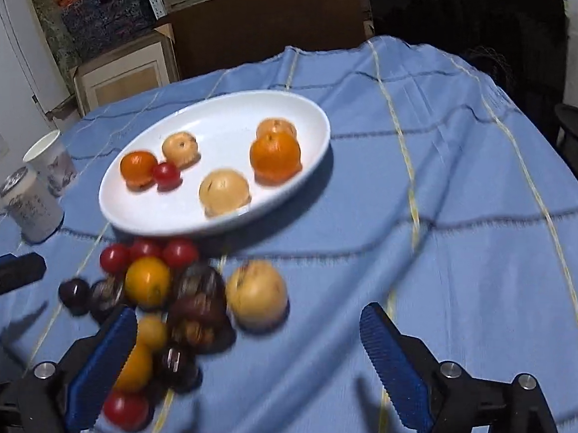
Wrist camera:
1. For someone opposite the camera, to bring the white cup closer to the pale yellow round fruit @ (257, 297), should I say move it to your right or left?
left
2. In a per-half count of items, which half's total, right or left, does the white cup add to?
left
3. Trimming the image from the top edge downward, which of the red tomato @ (127, 411) or the white cup stays visible longer?
the red tomato
4. If I pad the canvas so the red tomato @ (127, 411) ends up centred, which side needs no padding, right or left?
right
